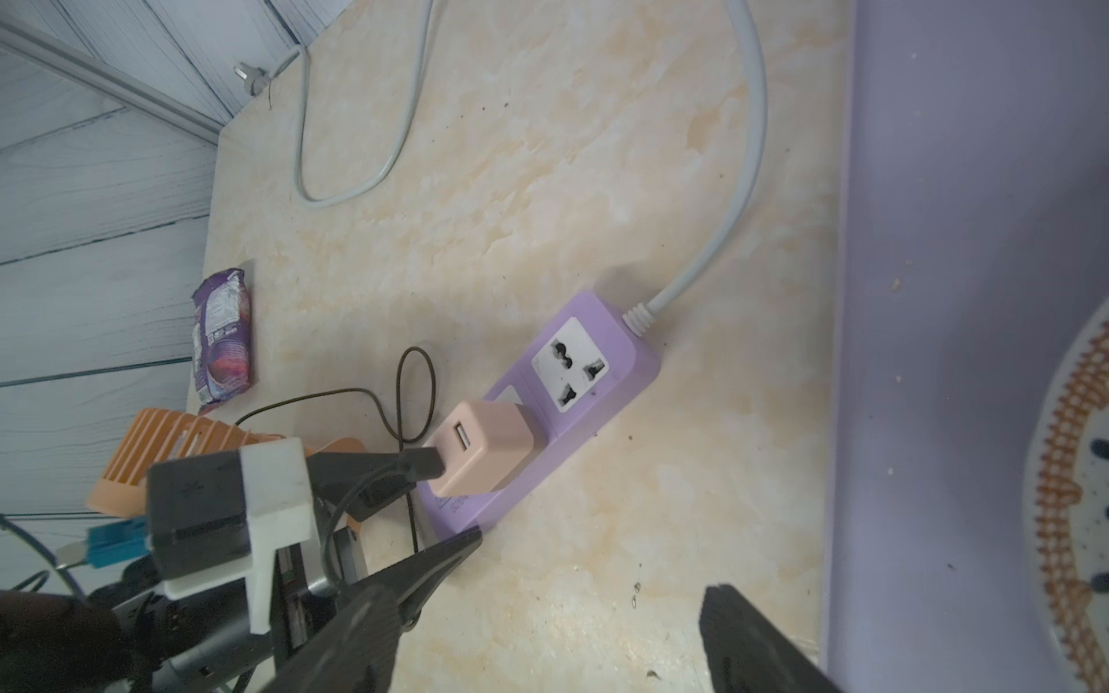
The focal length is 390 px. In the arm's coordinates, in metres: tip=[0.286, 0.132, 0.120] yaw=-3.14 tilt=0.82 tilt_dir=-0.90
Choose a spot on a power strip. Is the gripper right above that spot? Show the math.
Power strip: pixel (587, 364)
Spot straight below the gripper: (676, 507)
Gap right in the image ≈ -0.031 m
Gap up in the image ≈ 0.061 m
Image right, in the arm's axes = (cos(yaw), sin(yaw)) = (cos(-3.14), sin(-3.14)) = (-1.000, -0.002)
Image up, in the arm's axes = (-sin(yaw), cos(yaw)) = (0.002, -1.000)
Move = gap right · image right + gap up · image up = -0.031 · (-1.000, -0.002) + 0.061 · (0.002, -1.000) = (0.031, -0.061) m
Goal = tip + move = (0.286, 0.132) + (0.031, -0.061) = (0.317, 0.071) m
Length of the move = √(0.031² + (-0.061)²) = 0.068 m
Lined up (within 0.02 m)? 0.068 ≥ 0.02, so no
